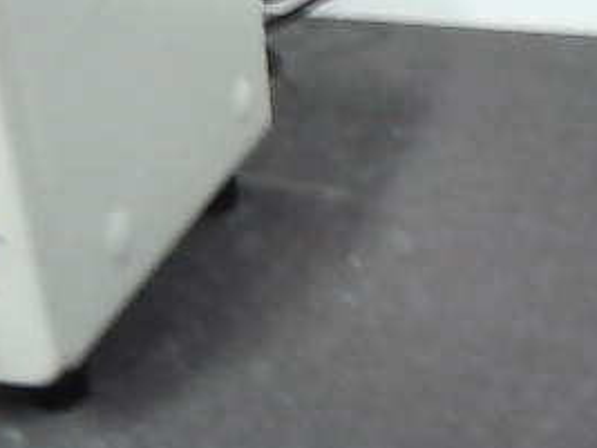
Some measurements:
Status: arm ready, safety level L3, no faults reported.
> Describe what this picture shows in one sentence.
A blurry view shows the lower part of a pale, boxy object standing on black feet on a dark grey surface, with a dark cable and a white area at the top.
> how far away is the surface at (117,88) from the camera in this shot
33.5 centimetres
> Is the surface at (282,169) farther from the camera than the spot at (81,14), or is it the other way around?
The surface at (282,169)
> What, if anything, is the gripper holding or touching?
No gripper is visible in the photo, so nothing can be seen being held or touched.
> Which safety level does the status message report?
The status message reports safety level L3.
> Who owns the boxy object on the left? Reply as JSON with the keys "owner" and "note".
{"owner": null, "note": "The photo can't show who owns it."}
> Going by depth from the camera, is the surface at (41,350) the nearer one relative to the surface at (477,285)? (yes/no)
Yes
